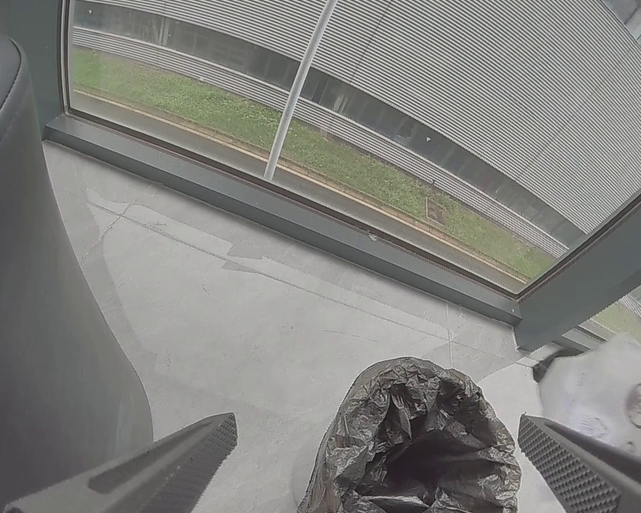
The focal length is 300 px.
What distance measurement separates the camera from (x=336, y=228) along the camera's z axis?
0.691 metres

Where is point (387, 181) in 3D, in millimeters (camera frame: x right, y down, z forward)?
(144, -165, 636)

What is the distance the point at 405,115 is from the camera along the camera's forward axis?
0.526 m

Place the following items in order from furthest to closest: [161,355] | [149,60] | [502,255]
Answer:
[502,255], [149,60], [161,355]

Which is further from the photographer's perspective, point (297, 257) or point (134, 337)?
point (297, 257)

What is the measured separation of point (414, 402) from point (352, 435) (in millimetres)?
89

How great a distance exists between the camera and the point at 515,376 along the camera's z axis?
2.137ft

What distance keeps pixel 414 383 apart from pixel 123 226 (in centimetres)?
59.2

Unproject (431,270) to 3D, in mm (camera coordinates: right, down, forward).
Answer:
(278, 36, 719)

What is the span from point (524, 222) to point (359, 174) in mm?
420

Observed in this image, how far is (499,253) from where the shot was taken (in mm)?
700

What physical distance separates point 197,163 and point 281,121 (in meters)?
0.225

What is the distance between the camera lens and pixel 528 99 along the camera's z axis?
43.6 centimetres

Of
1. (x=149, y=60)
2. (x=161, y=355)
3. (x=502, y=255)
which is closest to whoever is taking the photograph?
(x=161, y=355)

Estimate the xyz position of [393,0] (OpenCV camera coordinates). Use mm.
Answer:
(100, -423, 391)

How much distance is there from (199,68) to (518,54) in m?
0.599

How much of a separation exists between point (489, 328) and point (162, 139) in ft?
3.187

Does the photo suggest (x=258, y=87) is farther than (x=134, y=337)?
Yes

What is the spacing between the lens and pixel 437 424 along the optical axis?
0.312m

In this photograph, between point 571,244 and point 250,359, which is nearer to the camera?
point 250,359

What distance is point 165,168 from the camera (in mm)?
627

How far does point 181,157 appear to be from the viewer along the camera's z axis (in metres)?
0.665

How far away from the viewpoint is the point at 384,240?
0.723 m
